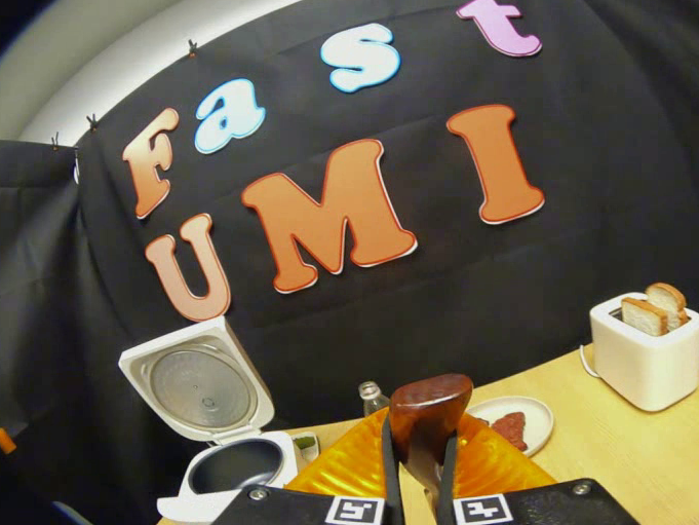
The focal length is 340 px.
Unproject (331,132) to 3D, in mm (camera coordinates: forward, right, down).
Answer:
(741, -57, -352)

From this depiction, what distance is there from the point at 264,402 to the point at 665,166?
3.771ft

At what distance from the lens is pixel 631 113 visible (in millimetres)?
551

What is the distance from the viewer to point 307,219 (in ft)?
2.547

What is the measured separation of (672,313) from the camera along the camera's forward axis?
0.959ft

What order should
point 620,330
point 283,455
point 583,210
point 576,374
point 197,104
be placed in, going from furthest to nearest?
1. point 197,104
2. point 583,210
3. point 576,374
4. point 283,455
5. point 620,330

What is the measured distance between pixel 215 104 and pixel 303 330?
75.9 centimetres

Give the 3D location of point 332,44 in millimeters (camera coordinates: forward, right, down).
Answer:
(714, -86, -660)

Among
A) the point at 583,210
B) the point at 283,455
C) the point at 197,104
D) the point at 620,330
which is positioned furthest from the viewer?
the point at 197,104

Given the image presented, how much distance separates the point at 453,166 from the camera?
2.279 ft

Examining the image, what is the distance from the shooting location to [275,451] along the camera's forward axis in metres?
0.464

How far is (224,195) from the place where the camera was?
2.694 feet

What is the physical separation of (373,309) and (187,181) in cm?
65.8

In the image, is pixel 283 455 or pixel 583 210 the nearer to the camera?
pixel 283 455

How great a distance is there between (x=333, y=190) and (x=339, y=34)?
1.700ft

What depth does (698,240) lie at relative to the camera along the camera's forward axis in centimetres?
53.1

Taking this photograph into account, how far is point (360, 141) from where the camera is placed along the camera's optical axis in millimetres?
727

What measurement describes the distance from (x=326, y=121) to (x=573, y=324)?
0.841 meters

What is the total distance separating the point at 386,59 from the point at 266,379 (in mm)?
1023

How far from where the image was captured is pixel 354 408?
0.828m

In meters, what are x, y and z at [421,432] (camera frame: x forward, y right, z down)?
(0.098, 0.022, 0.066)

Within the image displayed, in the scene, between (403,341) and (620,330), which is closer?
(620,330)

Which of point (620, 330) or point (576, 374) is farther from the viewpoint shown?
point (576, 374)
